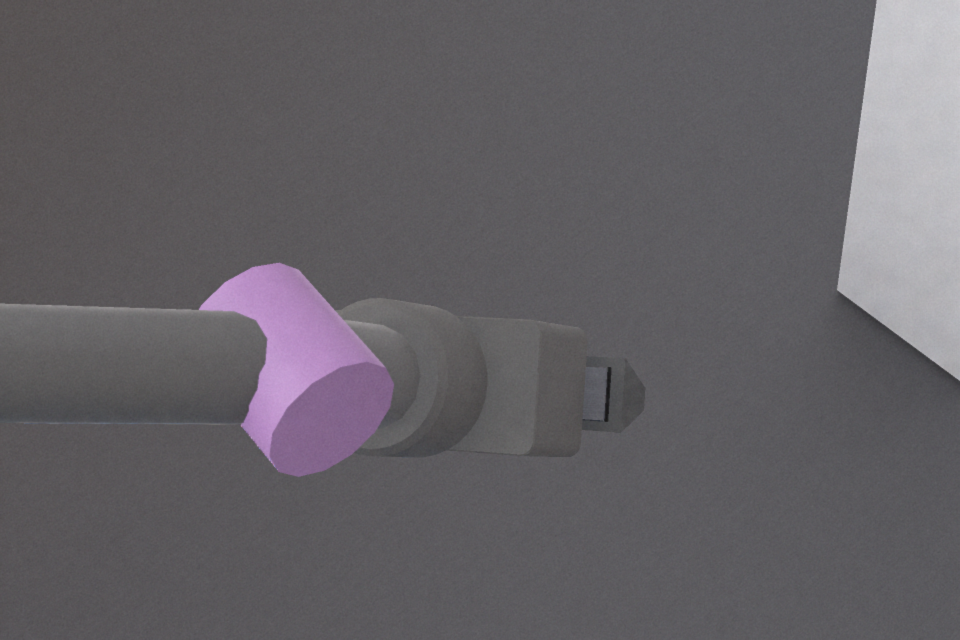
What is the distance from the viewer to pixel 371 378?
873 mm

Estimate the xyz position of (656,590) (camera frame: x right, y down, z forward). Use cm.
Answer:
(15.8, 24.1, 214.5)

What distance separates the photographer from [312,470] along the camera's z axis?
2.914ft

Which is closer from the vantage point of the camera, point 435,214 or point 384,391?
point 384,391

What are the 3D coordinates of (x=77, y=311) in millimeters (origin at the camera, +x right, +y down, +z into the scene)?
(-141, -3, 842)

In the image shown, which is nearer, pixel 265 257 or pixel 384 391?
pixel 384 391

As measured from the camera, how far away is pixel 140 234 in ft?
7.979

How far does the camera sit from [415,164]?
2.484m

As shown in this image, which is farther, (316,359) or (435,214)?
(435,214)

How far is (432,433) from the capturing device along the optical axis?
95.1 cm

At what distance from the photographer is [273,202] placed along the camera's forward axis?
2.455 meters

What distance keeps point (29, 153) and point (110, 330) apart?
171.3 centimetres

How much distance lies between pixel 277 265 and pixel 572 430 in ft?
0.579

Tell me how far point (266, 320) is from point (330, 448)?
5.4 centimetres

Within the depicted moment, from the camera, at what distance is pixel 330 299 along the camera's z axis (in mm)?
2371

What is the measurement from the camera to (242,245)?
241.9 cm

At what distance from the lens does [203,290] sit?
7.817 feet

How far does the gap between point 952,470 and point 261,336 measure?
1.455 meters

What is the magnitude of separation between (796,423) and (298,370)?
1.451 metres

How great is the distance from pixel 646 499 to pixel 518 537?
4.91 inches

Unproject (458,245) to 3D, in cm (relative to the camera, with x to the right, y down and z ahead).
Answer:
(-2.2, -7.5, 241.1)
